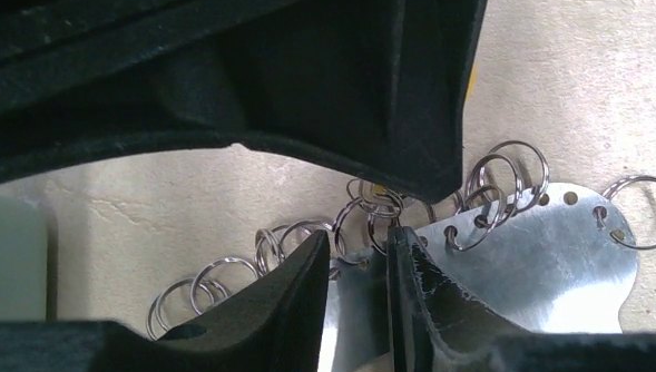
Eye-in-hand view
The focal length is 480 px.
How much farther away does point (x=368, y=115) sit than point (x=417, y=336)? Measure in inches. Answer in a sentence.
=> The distance from the camera to point (x=368, y=115) minus the distance to point (x=417, y=336) comes out to 1.2 in.
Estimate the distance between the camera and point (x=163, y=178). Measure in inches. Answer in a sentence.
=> Point (x=163, y=178) lies at roughly 7.6 in from the camera.
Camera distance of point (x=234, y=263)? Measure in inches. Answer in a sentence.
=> In camera coordinates, point (x=234, y=263) has a depth of 7.0 in.
